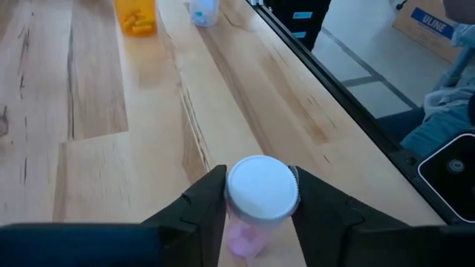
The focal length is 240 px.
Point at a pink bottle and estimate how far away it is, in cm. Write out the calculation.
Location: (261, 181)
Edge pixels: (227, 206), (295, 207)
Size in the image = √((295 - 227)² + (207 - 206)²) = 68 px
Actual size ≈ 2.4 cm
Distance = focal length · actual size / size in the image = 240 · 2.4 / 68 = 8.5 cm
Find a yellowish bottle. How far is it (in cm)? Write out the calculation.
Location: (134, 18)
Edge pixels: (117, 18), (155, 18)
Size in the image = 155 - 117 = 38 px
Actual size ≈ 3.8 cm
Distance = focal length · actual size / size in the image = 240 · 3.8 / 38 = 24.0 cm
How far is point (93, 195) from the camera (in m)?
0.139
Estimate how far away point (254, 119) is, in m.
0.194
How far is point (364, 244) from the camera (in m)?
0.054
